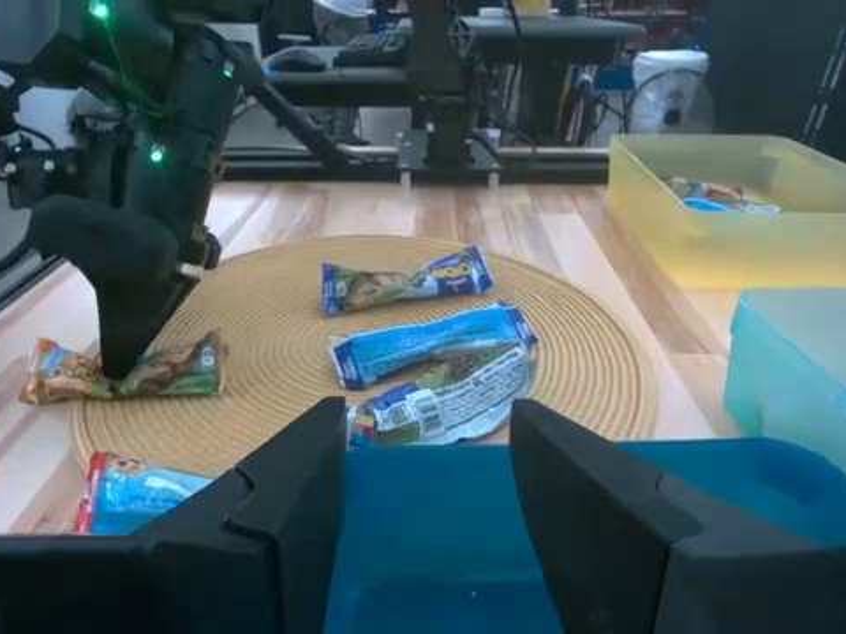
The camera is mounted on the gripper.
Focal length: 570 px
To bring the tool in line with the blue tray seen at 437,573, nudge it right.
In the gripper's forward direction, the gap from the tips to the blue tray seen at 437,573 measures 0.089 meters.
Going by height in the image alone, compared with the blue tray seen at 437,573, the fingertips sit higher.
